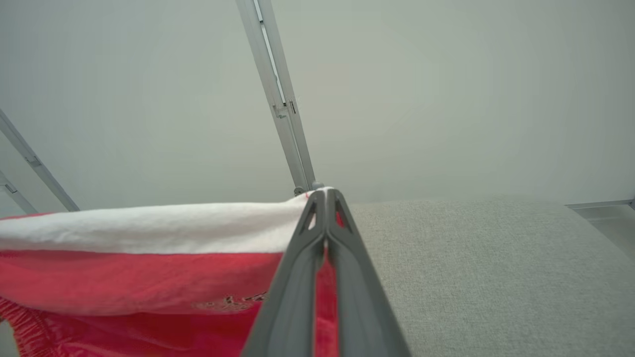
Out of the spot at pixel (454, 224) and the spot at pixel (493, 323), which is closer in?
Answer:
The spot at pixel (493, 323).
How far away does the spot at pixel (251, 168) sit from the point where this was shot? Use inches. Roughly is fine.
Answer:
31 inches.
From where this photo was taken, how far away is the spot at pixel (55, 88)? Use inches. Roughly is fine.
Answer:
29 inches.
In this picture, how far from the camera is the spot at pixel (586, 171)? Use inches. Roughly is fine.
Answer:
25 inches.
